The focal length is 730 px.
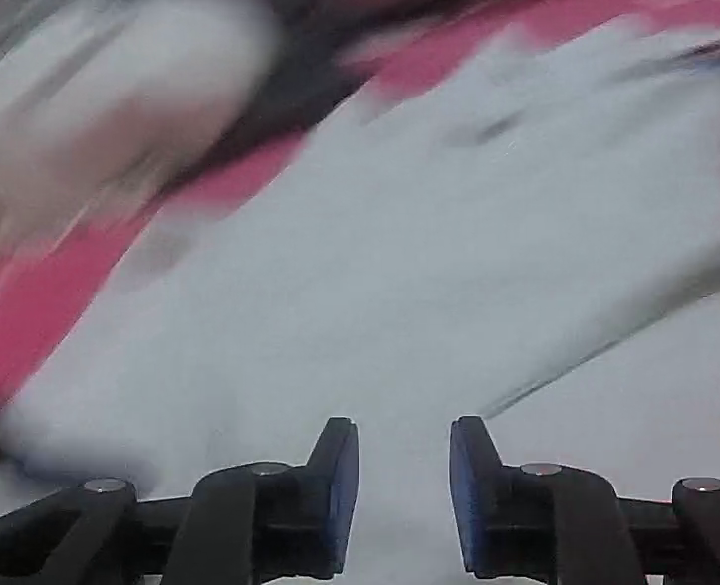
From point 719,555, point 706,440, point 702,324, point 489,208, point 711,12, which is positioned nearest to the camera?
point 719,555

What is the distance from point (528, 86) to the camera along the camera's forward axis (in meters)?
0.535

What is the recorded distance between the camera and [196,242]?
0.506 m

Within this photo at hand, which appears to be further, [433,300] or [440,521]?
[433,300]

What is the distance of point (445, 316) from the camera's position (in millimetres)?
356

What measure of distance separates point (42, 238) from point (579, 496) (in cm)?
63.1

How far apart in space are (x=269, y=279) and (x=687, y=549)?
370mm

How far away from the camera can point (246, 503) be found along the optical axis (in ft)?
0.292

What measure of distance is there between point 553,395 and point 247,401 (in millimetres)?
145

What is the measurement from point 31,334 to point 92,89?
0.737 feet

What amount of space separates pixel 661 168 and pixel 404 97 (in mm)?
245

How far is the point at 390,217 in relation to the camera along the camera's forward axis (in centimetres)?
45.1

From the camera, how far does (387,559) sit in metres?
0.250

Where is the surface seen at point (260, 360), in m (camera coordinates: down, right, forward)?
(0.034, -0.050, 0.375)

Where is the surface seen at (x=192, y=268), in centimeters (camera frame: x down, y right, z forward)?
(-1.5, -10.9, 48.0)

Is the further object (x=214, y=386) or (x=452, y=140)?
(x=452, y=140)

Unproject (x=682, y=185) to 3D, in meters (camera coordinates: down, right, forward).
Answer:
(-0.056, 0.169, 0.365)

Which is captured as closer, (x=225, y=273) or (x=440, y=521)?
(x=440, y=521)

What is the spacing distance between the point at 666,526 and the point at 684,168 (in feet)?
1.115

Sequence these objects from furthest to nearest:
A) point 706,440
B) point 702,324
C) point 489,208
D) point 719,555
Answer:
1. point 489,208
2. point 702,324
3. point 706,440
4. point 719,555

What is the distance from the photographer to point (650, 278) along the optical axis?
0.317 metres

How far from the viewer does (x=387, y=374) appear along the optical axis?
1.096 feet

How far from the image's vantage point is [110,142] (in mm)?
608
